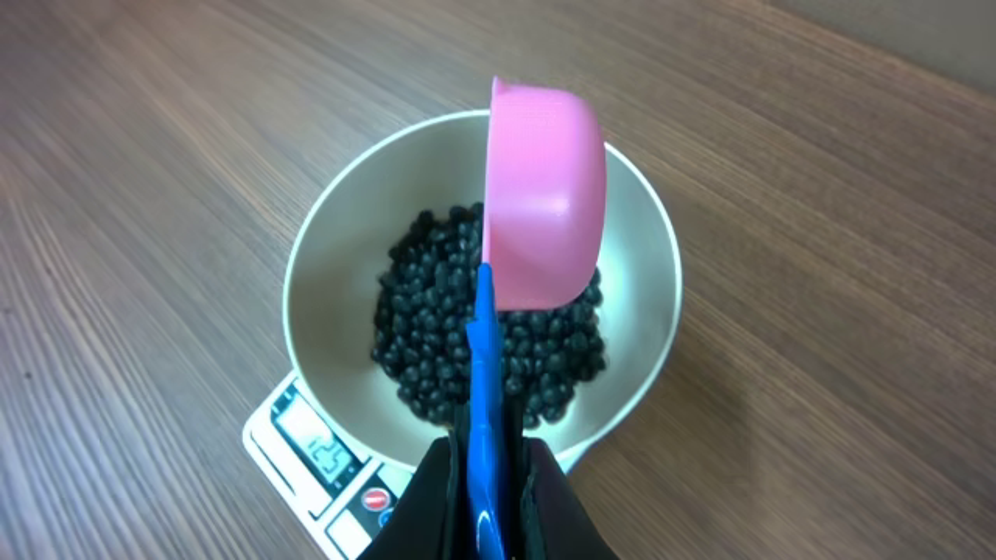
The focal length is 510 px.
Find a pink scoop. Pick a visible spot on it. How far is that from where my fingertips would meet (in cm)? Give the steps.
Where the fingertips would meet: at (491, 464), depth ≈ 9.5 cm
Pink scoop: at (545, 178), depth ≈ 13.8 cm
Forward = object depth - fingertip depth = 13.8 - 9.5 = 4.3 cm
Right of the fingertips ≈ 1.5 cm
Down from the fingertips ≈ -6.2 cm
Distance = √(forward² + right² + down²) = √(4.3² + 1.5² + (-6.2)²) = 7.7 cm
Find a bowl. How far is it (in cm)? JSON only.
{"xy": [416, 173], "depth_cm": 26.2}
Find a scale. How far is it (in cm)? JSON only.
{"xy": [340, 489], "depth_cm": 26.6}
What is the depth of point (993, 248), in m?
0.283
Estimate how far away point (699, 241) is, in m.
0.311
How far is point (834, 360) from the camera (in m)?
0.272
